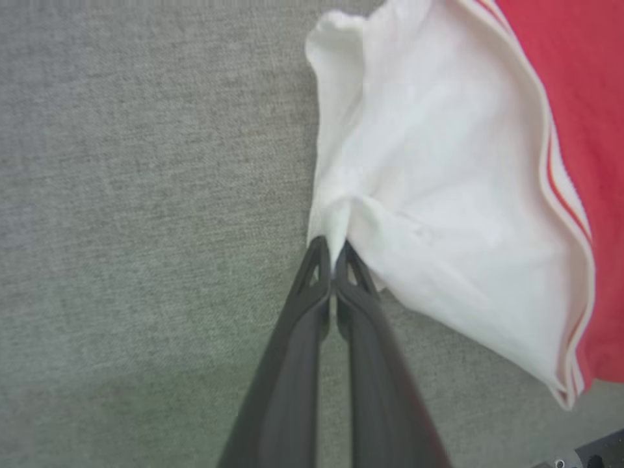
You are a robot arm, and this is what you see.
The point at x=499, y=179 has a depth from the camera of 11.2 cm.
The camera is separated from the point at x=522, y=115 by 10.9 cm.
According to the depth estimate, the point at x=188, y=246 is 10.2 cm from the camera.
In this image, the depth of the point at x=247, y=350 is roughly 10.8 cm.
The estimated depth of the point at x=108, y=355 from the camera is 10.3 cm.
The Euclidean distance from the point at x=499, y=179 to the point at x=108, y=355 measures 14.6 cm.
